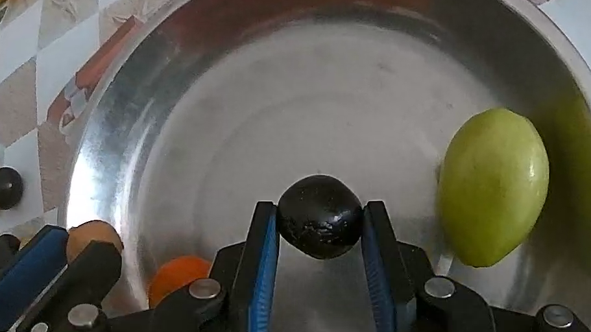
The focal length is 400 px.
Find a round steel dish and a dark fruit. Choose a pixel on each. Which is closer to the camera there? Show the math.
Round steel dish: pixel (344, 59), depth: about 18.0 cm
Dark fruit: pixel (318, 211), depth: about 11.4 cm
Comparison: 11.4 < 18.0
Closer: dark fruit
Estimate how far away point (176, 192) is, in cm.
18.2
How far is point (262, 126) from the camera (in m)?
0.18
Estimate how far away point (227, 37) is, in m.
0.19
